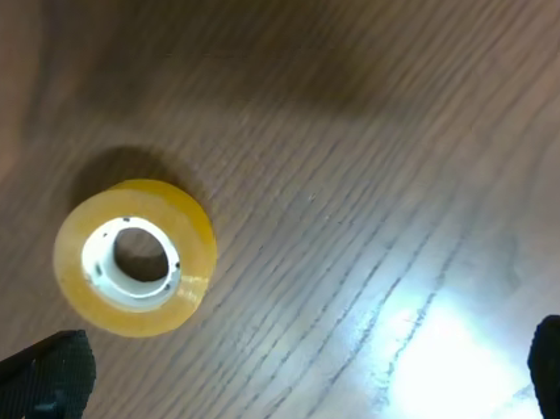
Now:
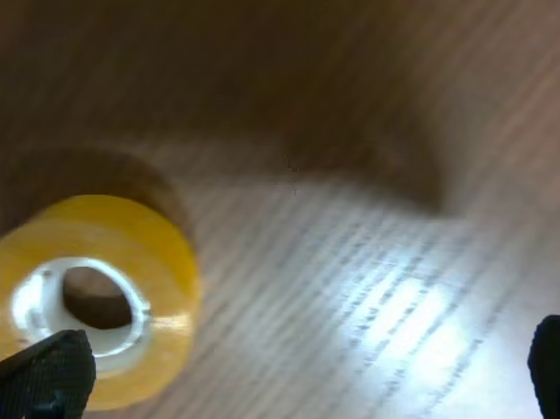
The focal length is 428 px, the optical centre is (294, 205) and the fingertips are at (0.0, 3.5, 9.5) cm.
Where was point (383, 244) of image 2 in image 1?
[351, 214]
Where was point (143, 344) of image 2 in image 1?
[173, 288]
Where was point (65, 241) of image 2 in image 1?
[120, 204]
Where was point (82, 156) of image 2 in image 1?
[131, 153]
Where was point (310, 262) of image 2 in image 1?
[297, 229]
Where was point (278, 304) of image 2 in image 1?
[274, 263]
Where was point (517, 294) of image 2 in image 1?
[459, 253]
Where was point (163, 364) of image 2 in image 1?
[189, 302]
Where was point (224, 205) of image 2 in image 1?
[233, 186]
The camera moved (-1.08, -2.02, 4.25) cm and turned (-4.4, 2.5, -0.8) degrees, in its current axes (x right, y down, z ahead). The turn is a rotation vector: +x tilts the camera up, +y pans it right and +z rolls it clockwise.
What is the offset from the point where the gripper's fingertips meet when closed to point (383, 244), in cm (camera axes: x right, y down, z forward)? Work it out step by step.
In image 1: (351, 214)
Lens distortion: small
Corrected for the turn = (351, 214) rotated by (4.4, -2.5, 0.8) degrees = (332, 182)
Disparity in y = 182 - 244 = -62 px
Pixels from centre = 182 - 205 = -23 px
Depth = (focal length * move down - pixels from centre * move ahead) / disparity = (428 * (-2.02) - (-23) * 4.25) / (-62) = (-864.56 - (-97.75)) / (-62) = -766.81 / (-62) = 12.4 cm
Right of the camera = (x - centre x) * depth / focal length = (383 - 294) * 12.4 / 428 = 2.6 cm
Down from the camera = (y - centre y) * depth / focal length = (244 - 205) * 12.4 / 428 = 1.1 cm
Offset = (right, down, depth) - fingertips = (2.6, 1.1, 12.4) - (0.0, 3.5, 9.5) = (2.6, -2.4, 2.9) cm
Between the fingers? no
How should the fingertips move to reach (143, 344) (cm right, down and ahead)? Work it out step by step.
In image 1: (173, 288)
Lens distortion: small
Corrected for the turn = (173, 288) rotated by (4.4, -2.5, 0.8) degrees = (153, 253)
Disparity in y = 253 - 344 = -91 px
Pixels from centre = 253 - 205 = 48 px
Depth = (focal length * move down - pixels from centre * move ahead) / disparity = (428 * (-2.02) - 48 * 4.25) / (-91) = (-864.56 - 204) / (-91) = -1068.56 / (-91) = 11.7 cm
Right of the camera = (x - centre x) * depth / focal length = (143 - 294) * 11.7 / 428 = -4.1 cm
Down from the camera = (y - centre y) * depth / focal length = (344 - 205) * 11.7 / 428 = 3.8 cm
Offset = (right, down, depth) - fingertips = (-4.1, 3.8, 11.7) - (0.0, 3.5, 9.5) = (-4.1, 0.3, 2.2) cm
Between the fingers? no
